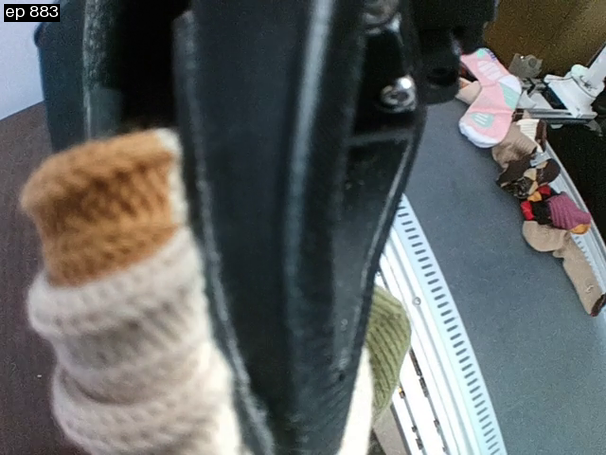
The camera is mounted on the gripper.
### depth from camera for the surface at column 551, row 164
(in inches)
about 17.3 inches

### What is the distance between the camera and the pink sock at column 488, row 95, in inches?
about 20.4 inches

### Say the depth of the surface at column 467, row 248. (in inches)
about 16.6 inches

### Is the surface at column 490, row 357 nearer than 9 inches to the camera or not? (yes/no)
no

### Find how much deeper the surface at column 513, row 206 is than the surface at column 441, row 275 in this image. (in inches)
about 2.8 inches

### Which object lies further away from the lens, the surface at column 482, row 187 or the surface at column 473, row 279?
the surface at column 482, row 187

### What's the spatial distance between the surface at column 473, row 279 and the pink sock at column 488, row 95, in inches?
about 14.8 inches

